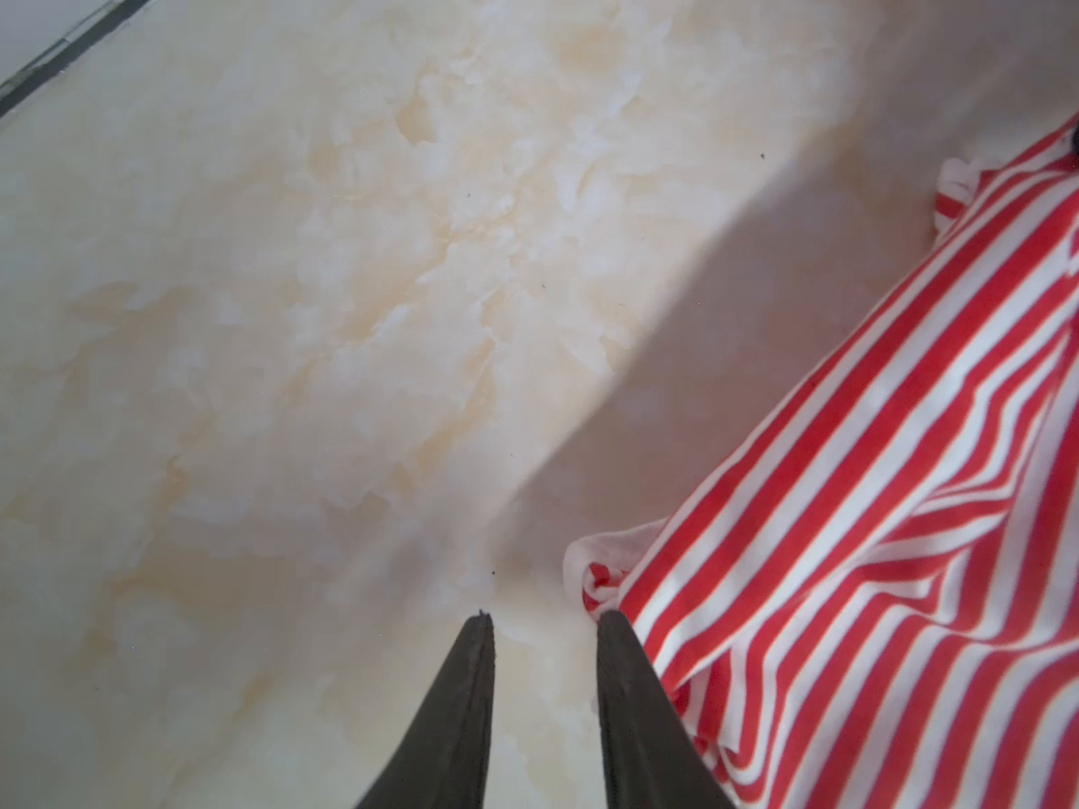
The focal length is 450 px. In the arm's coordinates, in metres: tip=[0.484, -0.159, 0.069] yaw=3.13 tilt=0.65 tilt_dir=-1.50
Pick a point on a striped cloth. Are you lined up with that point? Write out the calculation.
Striped cloth: at (899, 602)
Spot straight below the gripper: (547, 590)
Gap right in the image ≈ 0.108 m
Gap up in the image ≈ -0.003 m
Image right, in the arm's axes = (cos(yaw), sin(yaw)) = (cos(3.13), sin(3.13)) = (-1.000, 0.012)
Image up, in the arm's axes = (-sin(yaw), cos(yaw)) = (-0.012, -1.000)
Move = gap right * image right + gap up * image up = 0.108 * (-1.000, 0.012) + (-0.003) * (-0.012, -1.000) = (-0.108, 0.004) m
Target = tip + move = (0.484, -0.159) + (-0.108, 0.004) = (0.376, -0.155) m
Distance to move = sqrt((-0.108)^2 + 0.004^2) = 0.108 m
Lined up (within 0.02 m)? 0.108 >= 0.02, so no
